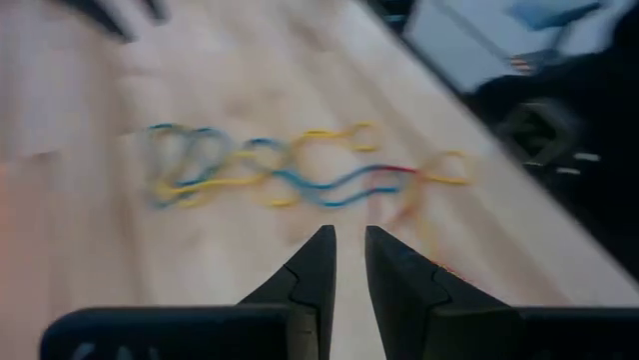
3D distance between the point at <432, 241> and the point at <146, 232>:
0.20 m
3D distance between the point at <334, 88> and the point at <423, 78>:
0.11 m
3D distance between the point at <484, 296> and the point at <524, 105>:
0.28 m
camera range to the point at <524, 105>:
0.28 m
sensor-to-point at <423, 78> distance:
0.36 m
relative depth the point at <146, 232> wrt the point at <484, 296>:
0.16 m
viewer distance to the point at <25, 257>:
0.20 m
